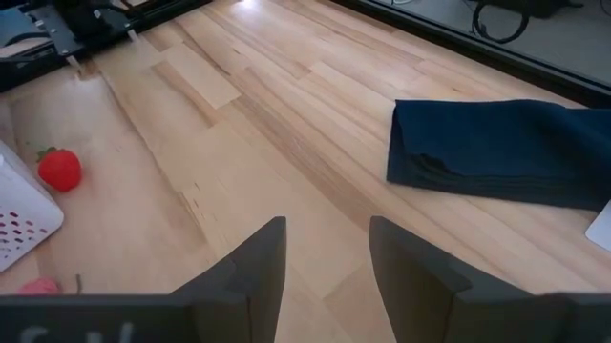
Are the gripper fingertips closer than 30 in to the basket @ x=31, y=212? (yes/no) yes
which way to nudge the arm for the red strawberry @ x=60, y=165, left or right left
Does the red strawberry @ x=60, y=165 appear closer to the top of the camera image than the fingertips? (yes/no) yes
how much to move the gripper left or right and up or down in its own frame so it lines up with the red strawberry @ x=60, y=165 left by 0.277 m / down by 0.054 m
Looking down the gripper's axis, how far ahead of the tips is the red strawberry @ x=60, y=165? 0.221 m
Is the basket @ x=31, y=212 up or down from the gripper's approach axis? down
